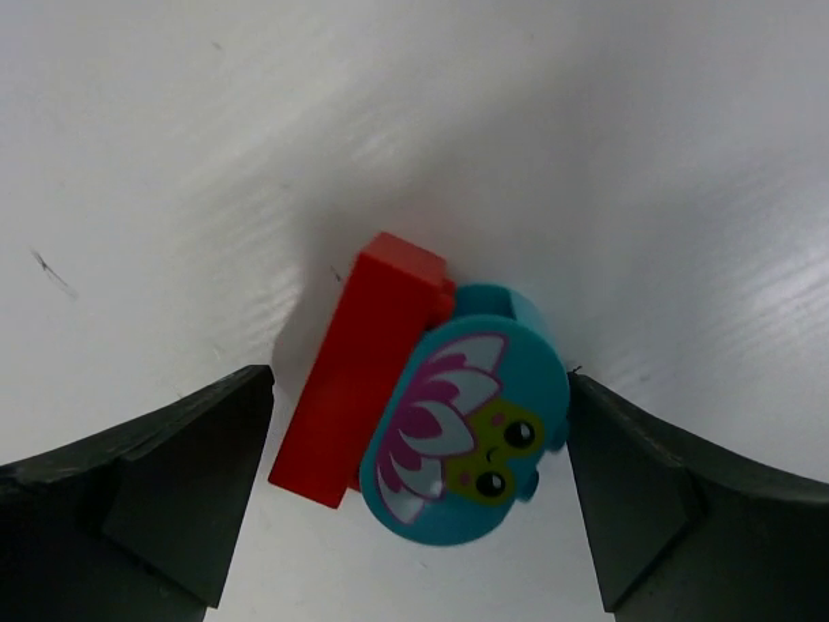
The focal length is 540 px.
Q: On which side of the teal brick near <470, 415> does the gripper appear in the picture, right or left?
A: left
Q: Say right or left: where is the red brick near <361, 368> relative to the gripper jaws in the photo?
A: left
